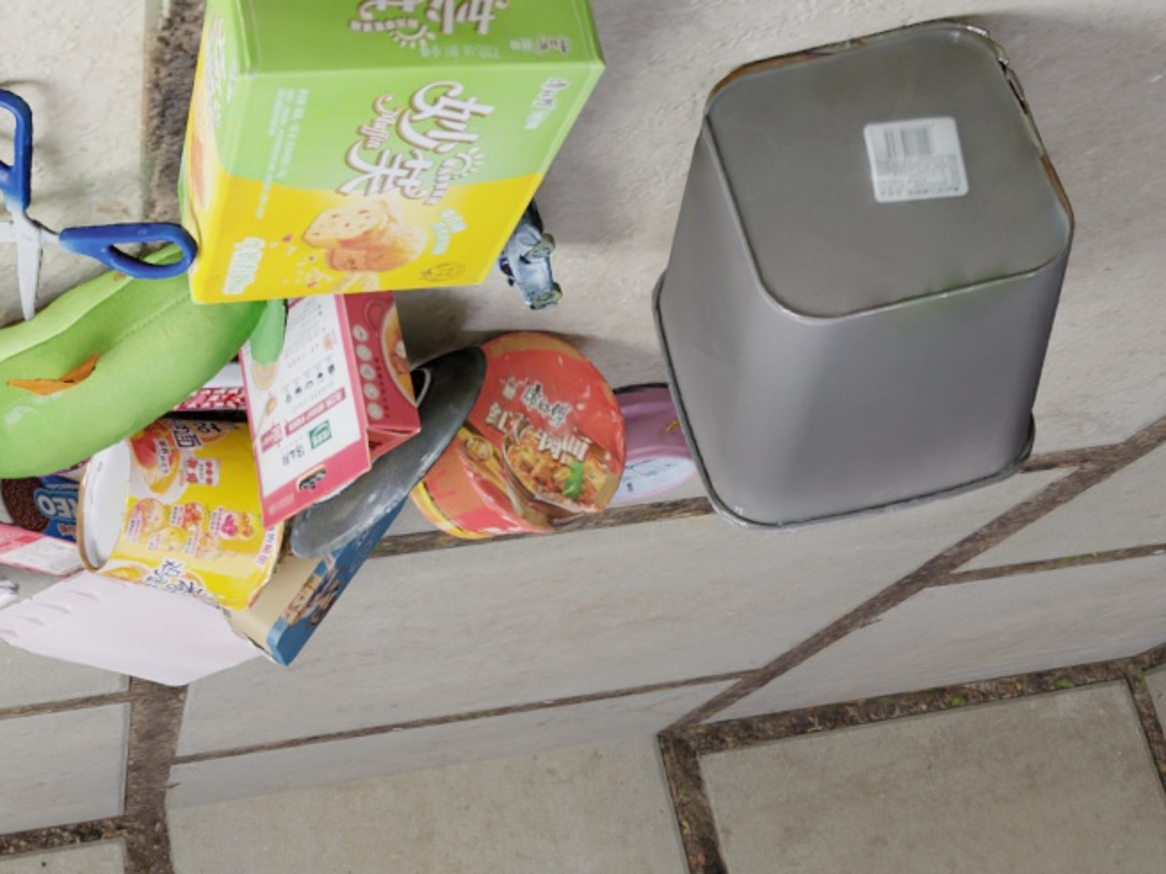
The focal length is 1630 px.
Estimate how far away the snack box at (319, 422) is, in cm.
98.9
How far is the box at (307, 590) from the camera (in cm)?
124.2
